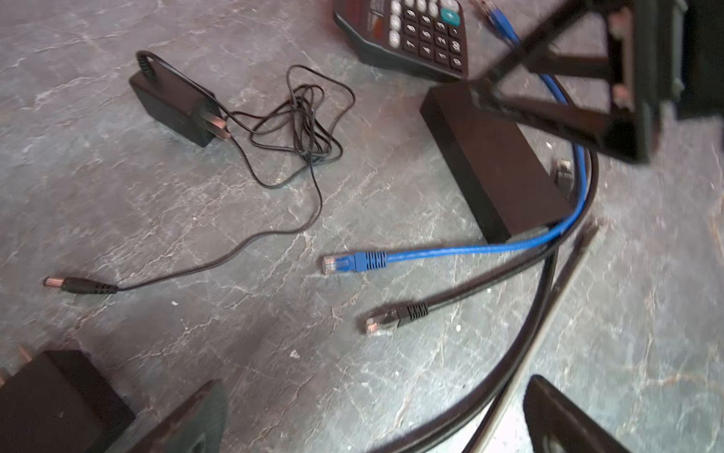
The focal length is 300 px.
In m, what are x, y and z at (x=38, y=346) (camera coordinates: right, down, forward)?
(-0.180, 0.062, 0.178)

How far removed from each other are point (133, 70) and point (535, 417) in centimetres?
33.8

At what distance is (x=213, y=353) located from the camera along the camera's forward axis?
18.8 cm

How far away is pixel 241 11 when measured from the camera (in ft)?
0.978

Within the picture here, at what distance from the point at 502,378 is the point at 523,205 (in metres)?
0.119

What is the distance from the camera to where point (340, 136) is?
26.1 cm

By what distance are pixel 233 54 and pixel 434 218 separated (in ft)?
0.742

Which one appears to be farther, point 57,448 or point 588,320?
point 588,320

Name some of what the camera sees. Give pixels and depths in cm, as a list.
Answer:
- blue plug [343,263]: 20.8 cm
- switch [493,164]: 24.1 cm
- table [134,197]: 21.6 cm
- black plug [390,319]: 19.8 cm

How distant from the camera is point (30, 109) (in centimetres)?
22.9

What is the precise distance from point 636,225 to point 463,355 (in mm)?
217

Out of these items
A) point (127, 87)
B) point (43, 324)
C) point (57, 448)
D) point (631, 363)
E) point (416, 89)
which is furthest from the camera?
point (416, 89)

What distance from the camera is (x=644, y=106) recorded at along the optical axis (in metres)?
0.094

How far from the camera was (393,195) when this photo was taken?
247 millimetres

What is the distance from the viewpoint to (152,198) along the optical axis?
0.217 meters

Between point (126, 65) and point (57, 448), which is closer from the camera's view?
point (57, 448)

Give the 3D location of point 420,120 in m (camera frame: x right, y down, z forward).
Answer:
(0.056, -0.093, 0.281)

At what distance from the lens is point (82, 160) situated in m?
0.221
